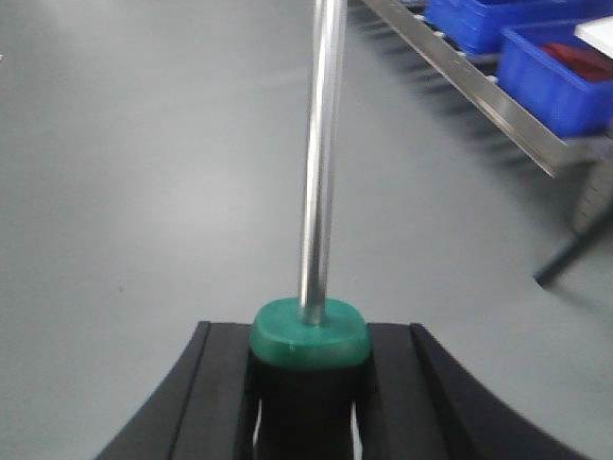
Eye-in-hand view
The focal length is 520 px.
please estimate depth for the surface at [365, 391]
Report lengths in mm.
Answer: 99 millimeters.
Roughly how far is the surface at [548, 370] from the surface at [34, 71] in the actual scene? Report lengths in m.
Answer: 2.344 meters.
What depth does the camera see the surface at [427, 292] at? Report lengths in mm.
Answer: 1492 millimeters.
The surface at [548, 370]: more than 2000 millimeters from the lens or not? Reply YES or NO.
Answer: NO.
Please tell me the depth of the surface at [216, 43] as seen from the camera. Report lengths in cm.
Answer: 248.0 centimeters.
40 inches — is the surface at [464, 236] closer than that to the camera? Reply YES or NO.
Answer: NO.
